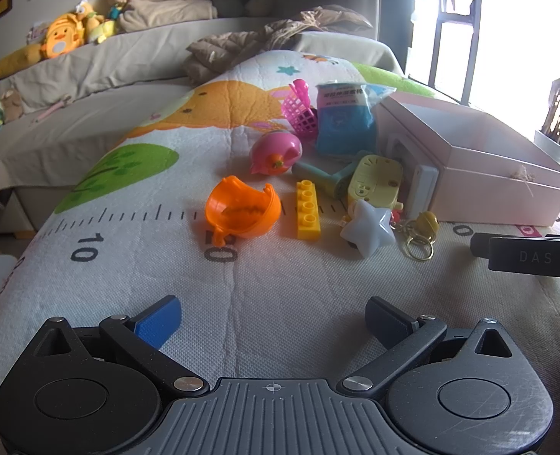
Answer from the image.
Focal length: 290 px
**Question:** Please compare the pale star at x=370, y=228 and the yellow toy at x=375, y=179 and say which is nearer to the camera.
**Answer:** That would be the pale star.

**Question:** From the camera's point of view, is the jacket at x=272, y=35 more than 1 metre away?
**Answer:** No.

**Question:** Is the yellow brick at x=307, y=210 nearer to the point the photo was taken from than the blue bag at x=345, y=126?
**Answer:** Yes.

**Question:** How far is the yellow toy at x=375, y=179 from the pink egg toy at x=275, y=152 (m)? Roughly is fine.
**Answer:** I get 0.09 metres.

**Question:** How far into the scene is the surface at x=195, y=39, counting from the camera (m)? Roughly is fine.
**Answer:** Its depth is about 1.05 metres.

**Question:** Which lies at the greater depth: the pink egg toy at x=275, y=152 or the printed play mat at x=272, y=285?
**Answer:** The pink egg toy lies farther out.

